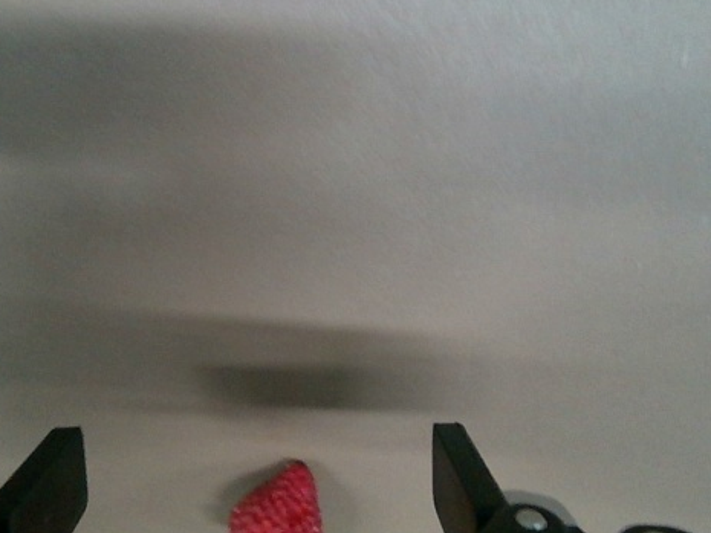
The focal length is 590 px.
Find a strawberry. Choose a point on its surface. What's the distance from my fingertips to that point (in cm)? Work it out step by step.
Where the fingertips would meet: at (260, 437), depth ≈ 16.4 cm
Strawberry: at (275, 524), depth ≈ 19.0 cm
Ahead = object depth - fingertip depth = 19.0 - 16.4 = 2.6 cm
Right of the fingertips ≈ 0.3 cm
Down from the fingertips ≈ 3.8 cm
Distance = sqrt(ahead^2 + right^2 + down^2) = sqrt(2.6^2 + 0.3^2 + 3.8^2) = 4.6 cm
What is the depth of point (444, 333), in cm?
18.4
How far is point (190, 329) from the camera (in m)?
0.19
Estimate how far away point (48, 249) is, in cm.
17.7
